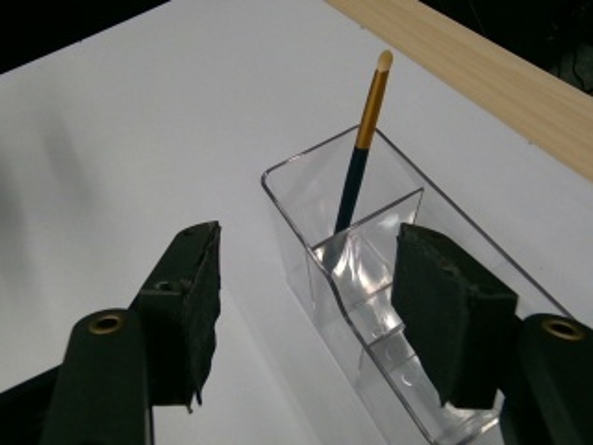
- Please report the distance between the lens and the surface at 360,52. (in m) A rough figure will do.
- 0.39 m
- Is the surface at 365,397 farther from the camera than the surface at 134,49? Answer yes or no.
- no
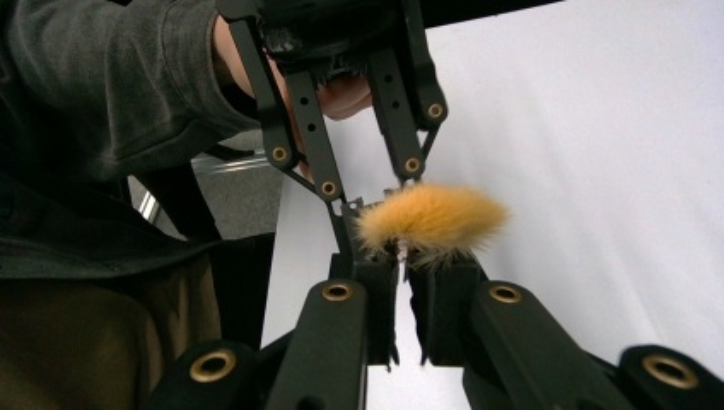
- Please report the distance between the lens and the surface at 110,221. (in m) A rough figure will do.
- 0.38 m
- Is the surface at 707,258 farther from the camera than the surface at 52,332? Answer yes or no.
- no
